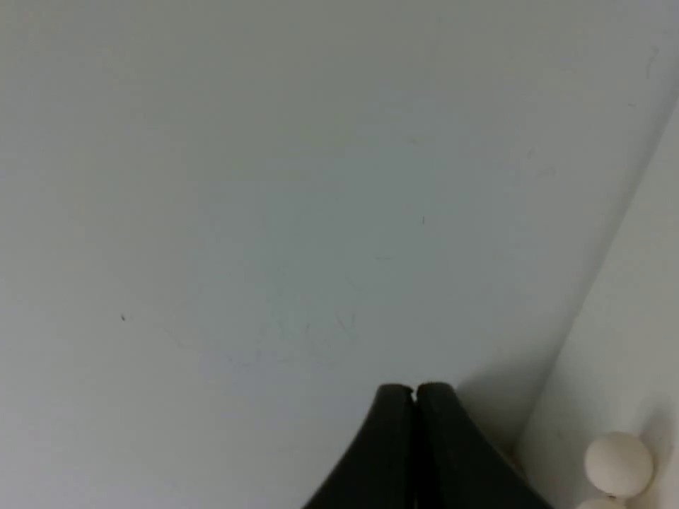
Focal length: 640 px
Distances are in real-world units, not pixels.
point (484,194)–point (285,325) distance: 0.222 metres
point (124,40) range from camera: 0.516 metres
spatial distance point (521,272) to point (185,240): 0.308 metres
point-to-point distance point (410,189)–point (424,222): 0.034 metres
distance camera to point (410,189): 0.567 metres
